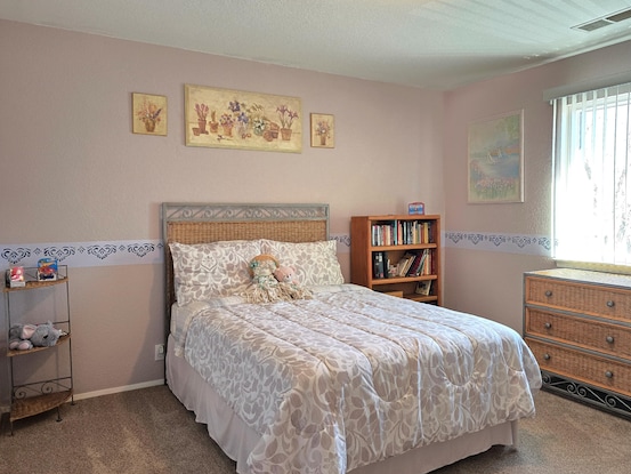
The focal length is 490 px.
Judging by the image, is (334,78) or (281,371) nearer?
(281,371)

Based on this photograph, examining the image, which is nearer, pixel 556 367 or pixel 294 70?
pixel 556 367

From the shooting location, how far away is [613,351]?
294 centimetres

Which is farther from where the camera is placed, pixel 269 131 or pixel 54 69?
pixel 269 131

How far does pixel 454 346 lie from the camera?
90.4 inches

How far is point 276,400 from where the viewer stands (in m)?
1.96

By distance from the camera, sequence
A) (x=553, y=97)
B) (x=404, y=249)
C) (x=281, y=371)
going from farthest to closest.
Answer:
(x=404, y=249), (x=553, y=97), (x=281, y=371)

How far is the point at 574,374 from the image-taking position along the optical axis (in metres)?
3.16

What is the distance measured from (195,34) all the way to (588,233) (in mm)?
3096

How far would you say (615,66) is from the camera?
3.30 m

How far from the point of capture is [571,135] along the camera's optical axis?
11.9 ft

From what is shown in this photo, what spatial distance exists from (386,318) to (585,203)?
1.90 m

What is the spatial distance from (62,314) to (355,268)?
7.45ft

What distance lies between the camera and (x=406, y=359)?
216cm

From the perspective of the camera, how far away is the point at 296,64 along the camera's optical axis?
12.9 feet

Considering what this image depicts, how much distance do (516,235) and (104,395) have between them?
11.1 ft

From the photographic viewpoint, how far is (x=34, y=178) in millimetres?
3136

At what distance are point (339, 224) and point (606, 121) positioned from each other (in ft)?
7.12

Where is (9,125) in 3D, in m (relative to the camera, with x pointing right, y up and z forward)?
(-1.89, 0.69, 3.06)

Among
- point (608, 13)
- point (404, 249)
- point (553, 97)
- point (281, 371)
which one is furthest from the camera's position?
point (404, 249)

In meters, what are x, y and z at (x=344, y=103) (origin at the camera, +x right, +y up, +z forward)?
(0.25, 1.17, 4.27)

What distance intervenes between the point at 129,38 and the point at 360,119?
78.0 inches

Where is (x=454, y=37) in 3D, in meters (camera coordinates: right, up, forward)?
(0.96, 1.37, 3.31)
